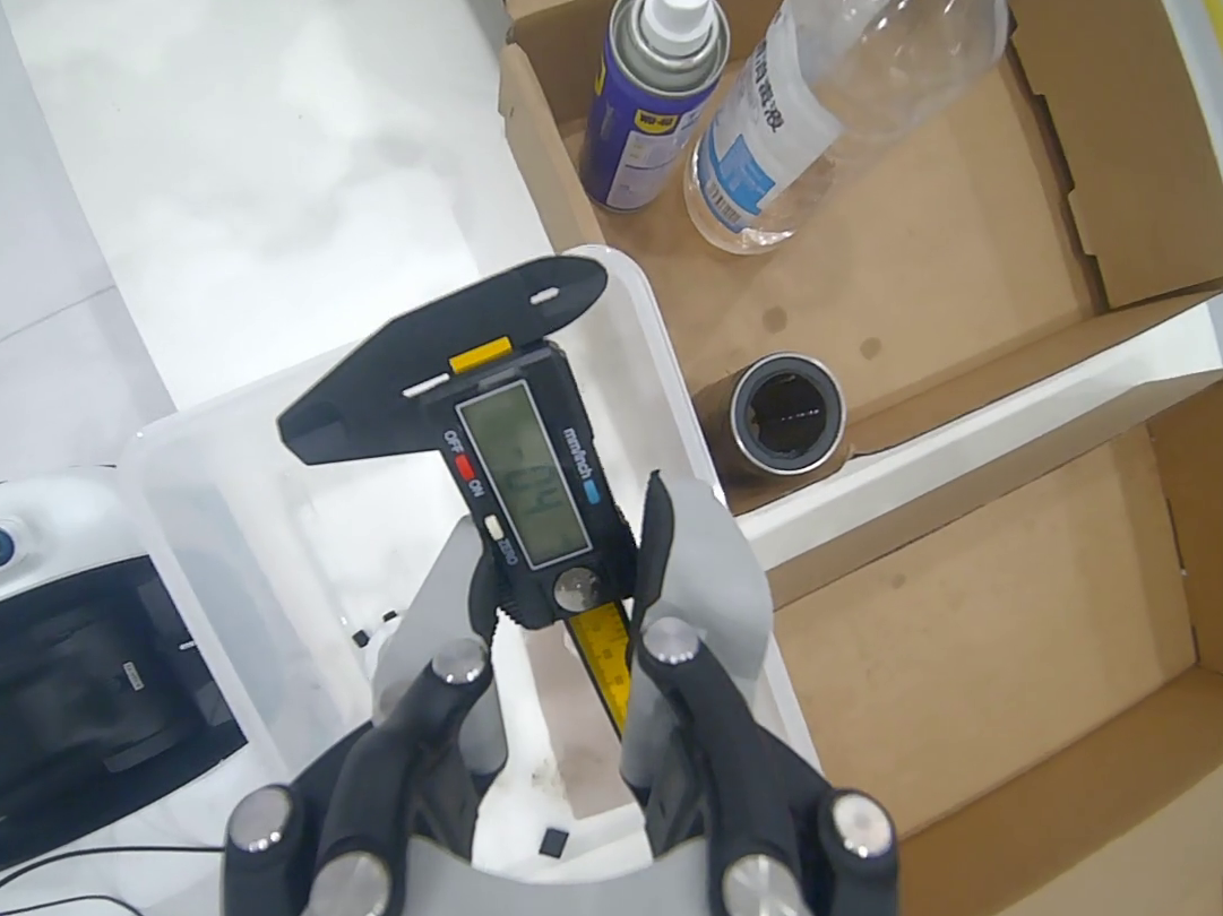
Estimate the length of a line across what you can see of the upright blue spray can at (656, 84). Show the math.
Actual size: about 4.2 cm
Edge pixels: (598, 74), (711, 95)
Size in pixels = sqrt((711 - 598)^2 + (95 - 74)^2) = 115 px
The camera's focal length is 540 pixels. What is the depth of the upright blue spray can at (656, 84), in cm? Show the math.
Depth = focal length * actual size / size in pixels = 540 * 4.2 / 115 = 19.7 cm
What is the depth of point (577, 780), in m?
0.307
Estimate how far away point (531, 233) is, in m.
0.271
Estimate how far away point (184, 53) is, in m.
0.245
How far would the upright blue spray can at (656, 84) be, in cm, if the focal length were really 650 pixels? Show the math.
Depth = focal length * actual size / size in pixels = 650 * 4.2 / 115 = 23.7 cm
